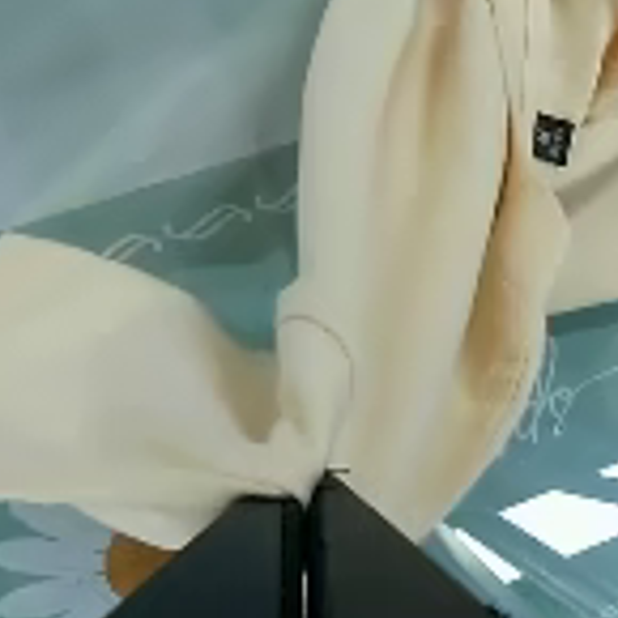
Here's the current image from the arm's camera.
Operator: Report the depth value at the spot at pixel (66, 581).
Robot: 0.366 m.
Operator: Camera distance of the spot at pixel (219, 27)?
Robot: 0.355 m.
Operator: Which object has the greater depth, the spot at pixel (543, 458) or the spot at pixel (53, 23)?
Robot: The spot at pixel (543, 458).
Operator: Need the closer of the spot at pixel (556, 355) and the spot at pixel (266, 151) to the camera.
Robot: The spot at pixel (266, 151).
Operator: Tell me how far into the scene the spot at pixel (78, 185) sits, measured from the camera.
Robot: 0.347 m.
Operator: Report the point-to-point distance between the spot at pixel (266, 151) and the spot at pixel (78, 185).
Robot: 0.068 m.
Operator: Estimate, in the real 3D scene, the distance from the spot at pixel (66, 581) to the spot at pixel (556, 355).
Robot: 0.217 m.
